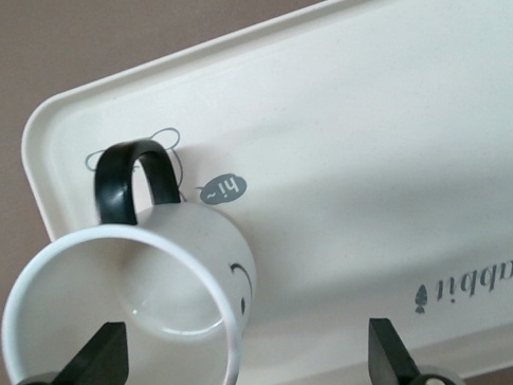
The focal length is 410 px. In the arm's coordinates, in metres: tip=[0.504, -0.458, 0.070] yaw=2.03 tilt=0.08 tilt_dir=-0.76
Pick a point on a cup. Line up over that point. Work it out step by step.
Cup: at (168, 270)
Where the gripper would land: (250, 329)
Error right in the image ≈ -0.059 m
Error up in the image ≈ -0.002 m
Image right, in the arm's axes = (cos(yaw), sin(yaw)) = (cos(2.03), sin(2.03)) = (-0.443, 0.896)
Image up, in the arm's axes = (-sin(yaw), cos(yaw)) = (-0.896, -0.443)
Move = error right · image right + error up · image up = -0.059 · (-0.443, 0.896) + (-0.002) · (-0.896, -0.443) = (0.028, -0.052) m
New position = tip + move = (0.504, -0.458) + (0.028, -0.052) = (0.532, -0.510) m
Distance to move = √(0.028² + (-0.052)²) = 0.059 m
Lined up already (within 0.02 m)? 0.059 ≥ 0.02, so no
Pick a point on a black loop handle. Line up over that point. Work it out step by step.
Black loop handle: at (114, 197)
Where the gripper would land: (250, 329)
Error right in the image ≈ -0.056 m
Error up in the image ≈ 0.053 m
Image right, in the arm's axes = (cos(yaw), sin(yaw)) = (cos(2.03), sin(2.03)) = (-0.443, 0.896)
Image up, in the arm's axes = (-sin(yaw), cos(yaw)) = (-0.896, -0.443)
Move = error right · image right + error up · image up = -0.056 · (-0.443, 0.896) + 0.053 · (-0.896, -0.443) = (-0.023, -0.074) m
New position = tip + move = (0.504, -0.458) + (-0.023, -0.074) = (0.481, -0.532) m
Distance to move = √((-0.023)² + (-0.074)²) = 0.077 m
Lined up already (within 0.02 m)? 0.077 ≥ 0.02, so no
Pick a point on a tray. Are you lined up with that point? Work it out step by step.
Tray: at (396, 135)
Where the gripper would land: (250, 329)
Error right in the image ≈ 0.073 m
Error up in the image ≈ 0.074 m
Image right, in the arm's axes = (cos(yaw), sin(yaw)) = (cos(2.03), sin(2.03)) = (-0.443, 0.896)
Image up, in the arm's axes = (-sin(yaw), cos(yaw)) = (-0.896, -0.443)
Move = error right · image right + error up · image up = 0.073 · (-0.443, 0.896) + 0.074 · (-0.896, -0.443) = (-0.099, 0.033) m
New position = tip + move = (0.504, -0.458) + (-0.099, 0.033) = (0.405, -0.425) m
Distance to move = √((-0.099)² + 0.033²) = 0.104 m
Lined up (within 0.02 m)? 0.104 ≥ 0.02, so no
